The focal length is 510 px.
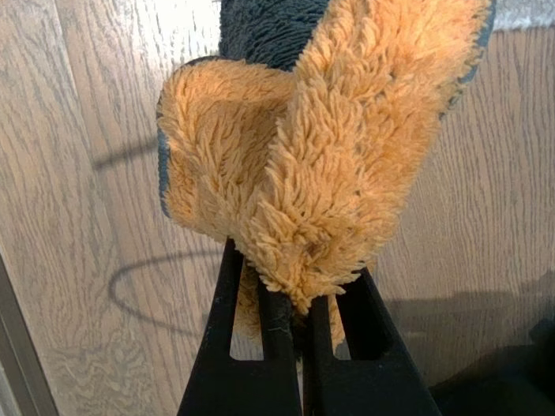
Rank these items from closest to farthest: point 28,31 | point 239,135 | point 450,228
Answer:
point 239,135, point 28,31, point 450,228

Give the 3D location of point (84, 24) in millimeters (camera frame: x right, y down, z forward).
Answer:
(-168, -160, 445)

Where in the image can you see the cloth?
[318,134]

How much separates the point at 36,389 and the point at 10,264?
156 mm

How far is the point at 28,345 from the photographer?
0.56 meters

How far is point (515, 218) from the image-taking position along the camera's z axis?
541 millimetres

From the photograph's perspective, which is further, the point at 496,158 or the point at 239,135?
the point at 496,158

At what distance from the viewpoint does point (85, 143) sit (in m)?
0.49

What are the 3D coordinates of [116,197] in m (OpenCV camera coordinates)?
(-0.162, -0.010, 0.510)

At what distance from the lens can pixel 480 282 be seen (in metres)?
0.57

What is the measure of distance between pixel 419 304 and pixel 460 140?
184 millimetres

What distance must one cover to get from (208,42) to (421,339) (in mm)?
394

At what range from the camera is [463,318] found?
1.921 ft

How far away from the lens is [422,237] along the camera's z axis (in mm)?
544

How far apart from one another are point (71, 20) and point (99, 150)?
0.385ft

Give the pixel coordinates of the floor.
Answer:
(50,134)

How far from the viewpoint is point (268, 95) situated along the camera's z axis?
11.0 centimetres

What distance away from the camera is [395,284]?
1.853ft

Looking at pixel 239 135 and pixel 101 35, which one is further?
pixel 101 35
